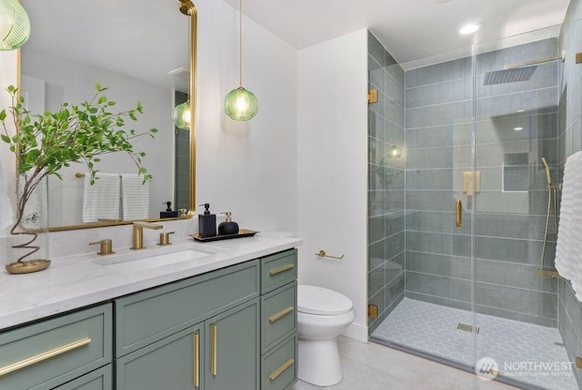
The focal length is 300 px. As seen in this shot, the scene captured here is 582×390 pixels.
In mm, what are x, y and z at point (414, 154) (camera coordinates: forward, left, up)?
(2913, -1201, 395)

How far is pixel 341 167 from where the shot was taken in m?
2.55

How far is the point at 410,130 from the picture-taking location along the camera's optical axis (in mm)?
2967

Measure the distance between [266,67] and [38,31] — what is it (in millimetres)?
1494

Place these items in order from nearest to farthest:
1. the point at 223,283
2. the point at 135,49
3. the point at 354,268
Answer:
the point at 223,283 < the point at 135,49 < the point at 354,268

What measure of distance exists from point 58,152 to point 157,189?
625 mm

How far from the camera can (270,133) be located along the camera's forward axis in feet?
8.11

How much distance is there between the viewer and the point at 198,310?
1.17m

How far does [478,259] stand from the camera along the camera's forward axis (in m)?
2.41

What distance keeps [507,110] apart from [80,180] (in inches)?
110

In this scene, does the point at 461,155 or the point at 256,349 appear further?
the point at 461,155

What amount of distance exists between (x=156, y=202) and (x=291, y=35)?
1.80m

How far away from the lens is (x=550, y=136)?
208cm

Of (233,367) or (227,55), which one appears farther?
(227,55)

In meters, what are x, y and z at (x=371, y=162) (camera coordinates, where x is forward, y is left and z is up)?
(2.49, -0.67, 0.27)

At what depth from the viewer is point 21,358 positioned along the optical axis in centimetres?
74

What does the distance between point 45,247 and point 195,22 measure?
1507mm

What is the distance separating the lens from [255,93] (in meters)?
2.32

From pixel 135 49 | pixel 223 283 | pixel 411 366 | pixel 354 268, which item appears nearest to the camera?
pixel 223 283

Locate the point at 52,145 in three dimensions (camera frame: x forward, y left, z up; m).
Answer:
(1.10, 0.87, 0.18)

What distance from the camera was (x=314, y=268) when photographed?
2.68 metres

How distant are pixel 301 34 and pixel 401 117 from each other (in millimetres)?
1250

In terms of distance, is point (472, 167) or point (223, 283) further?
point (472, 167)
